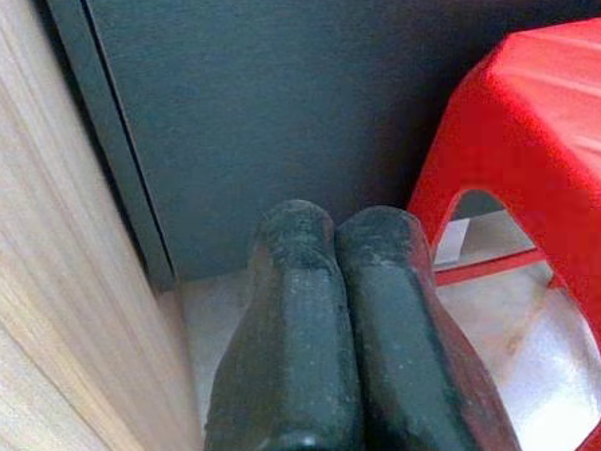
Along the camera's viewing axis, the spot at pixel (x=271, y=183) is 44.0 cm out.
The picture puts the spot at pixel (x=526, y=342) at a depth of 73.0 cm.
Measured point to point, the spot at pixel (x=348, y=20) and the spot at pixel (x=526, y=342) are 54.7 cm apart.
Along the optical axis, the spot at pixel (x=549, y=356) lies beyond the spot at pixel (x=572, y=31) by 35.8 cm.
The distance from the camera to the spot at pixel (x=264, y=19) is 33.1 cm.
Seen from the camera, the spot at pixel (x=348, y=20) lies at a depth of 34.7 cm.
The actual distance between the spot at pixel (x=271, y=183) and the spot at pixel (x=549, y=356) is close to 48.7 cm.
